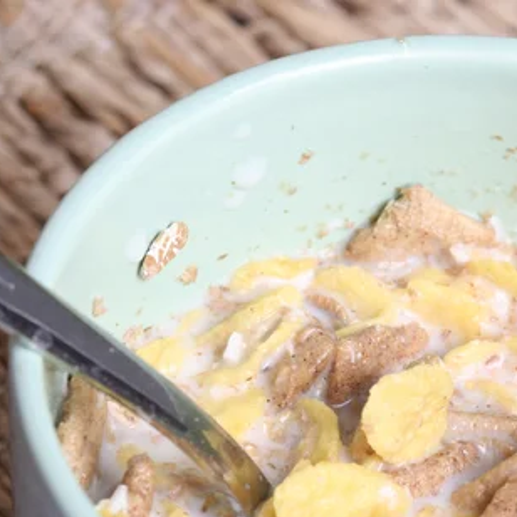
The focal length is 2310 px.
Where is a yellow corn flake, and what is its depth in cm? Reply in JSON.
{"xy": [338, 507], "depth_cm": 33.6}
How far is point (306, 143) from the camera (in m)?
0.378
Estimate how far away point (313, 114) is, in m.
0.374
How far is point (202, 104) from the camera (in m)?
0.356
